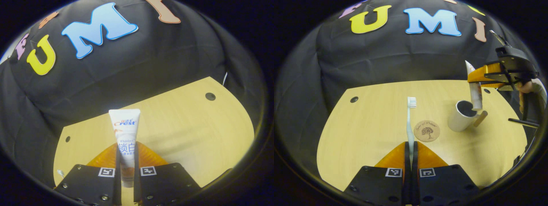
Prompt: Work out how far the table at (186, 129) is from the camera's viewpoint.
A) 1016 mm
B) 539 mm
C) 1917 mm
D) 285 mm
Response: D

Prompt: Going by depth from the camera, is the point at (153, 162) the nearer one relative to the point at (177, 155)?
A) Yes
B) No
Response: A

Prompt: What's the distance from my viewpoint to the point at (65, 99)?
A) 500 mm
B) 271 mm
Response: A

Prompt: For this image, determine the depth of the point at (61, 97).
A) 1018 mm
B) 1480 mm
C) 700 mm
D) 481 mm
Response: D

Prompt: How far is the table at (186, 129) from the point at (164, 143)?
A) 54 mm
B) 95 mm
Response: B

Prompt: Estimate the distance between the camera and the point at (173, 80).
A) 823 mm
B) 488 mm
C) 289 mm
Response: B

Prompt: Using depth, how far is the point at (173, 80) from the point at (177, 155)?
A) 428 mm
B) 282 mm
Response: A

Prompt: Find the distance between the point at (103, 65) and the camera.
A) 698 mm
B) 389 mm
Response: B

